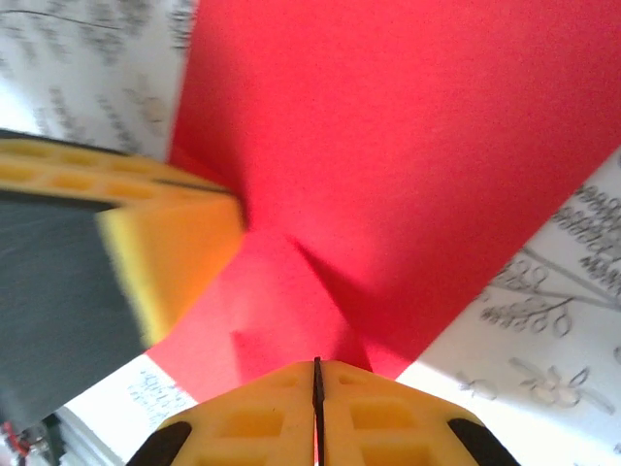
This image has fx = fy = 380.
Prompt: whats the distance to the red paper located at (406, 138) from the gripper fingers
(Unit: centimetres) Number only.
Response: 6.0

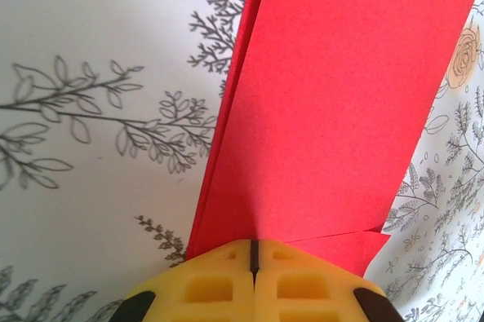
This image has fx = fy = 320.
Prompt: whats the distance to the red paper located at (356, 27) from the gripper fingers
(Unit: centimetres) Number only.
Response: 7.4

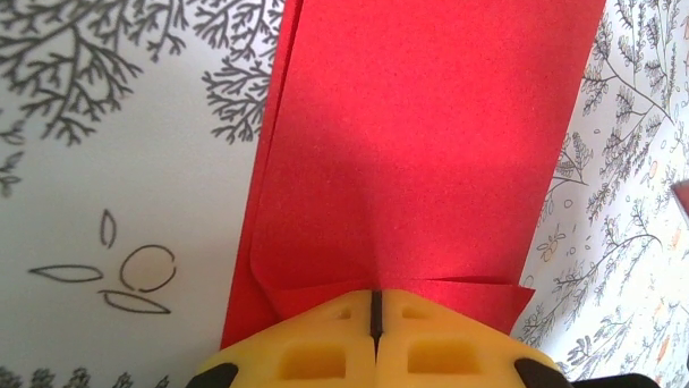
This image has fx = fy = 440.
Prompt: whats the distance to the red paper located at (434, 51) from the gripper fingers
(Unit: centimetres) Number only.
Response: 5.6

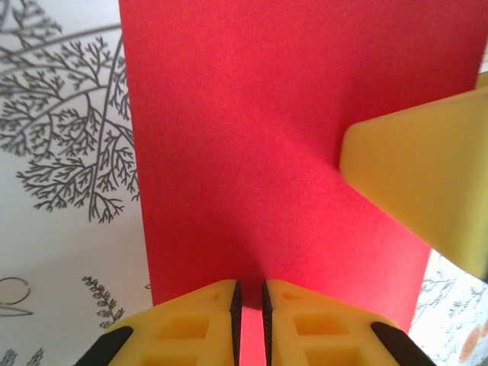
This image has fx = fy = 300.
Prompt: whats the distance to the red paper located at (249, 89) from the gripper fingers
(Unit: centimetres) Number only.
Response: 6.2

